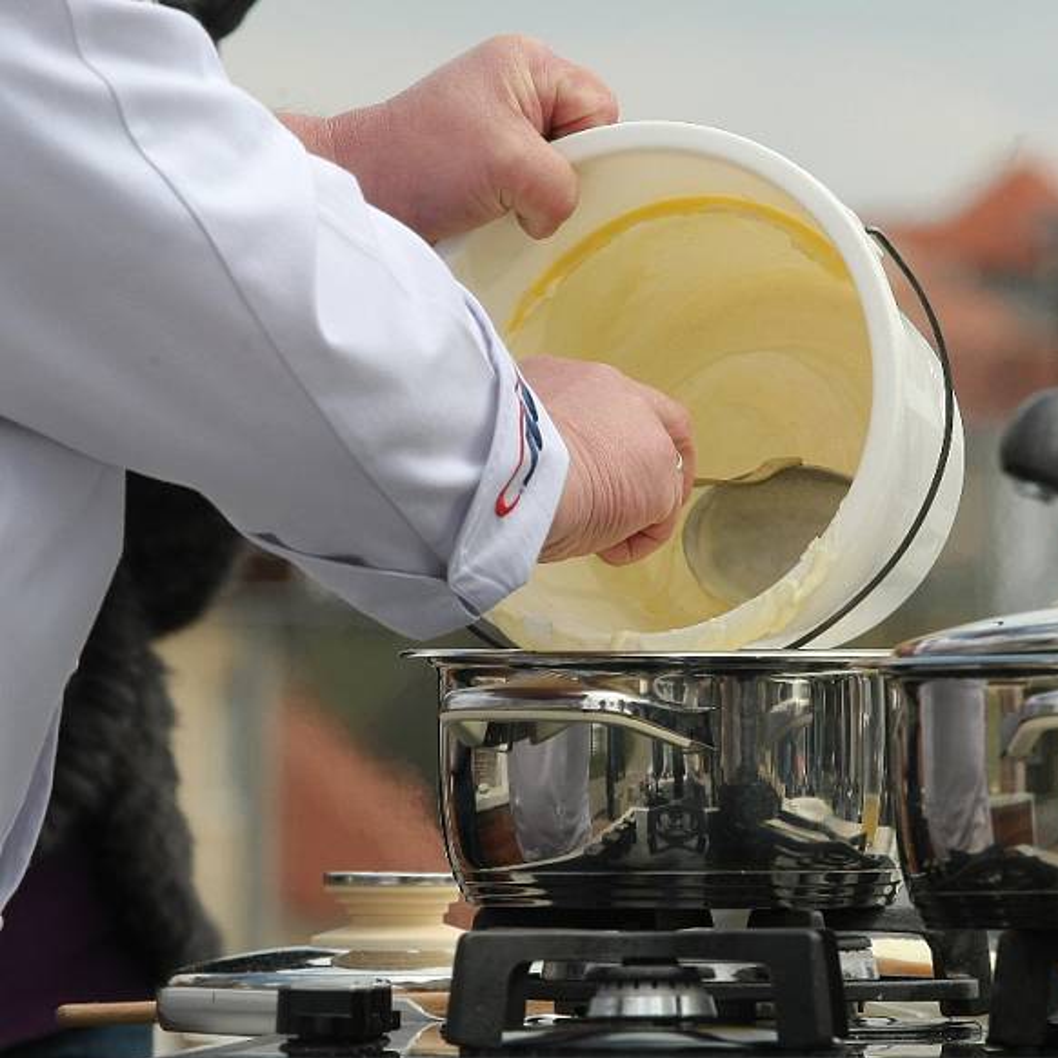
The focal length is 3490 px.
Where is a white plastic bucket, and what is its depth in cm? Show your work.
Location: (893, 435)
Edge pixels: (617, 126), (868, 628)
Size in pixels = sqrt((868 - 617)^2 + (628 - 126)^2) = 561 px
Physical size ≈ 29.4 cm
Depth = focal length * physical size / size in pixels = 3490 * 29.4 / 561 = 182.9 cm
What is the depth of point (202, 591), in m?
2.592
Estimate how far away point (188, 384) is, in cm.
155.9
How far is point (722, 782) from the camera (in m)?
1.663
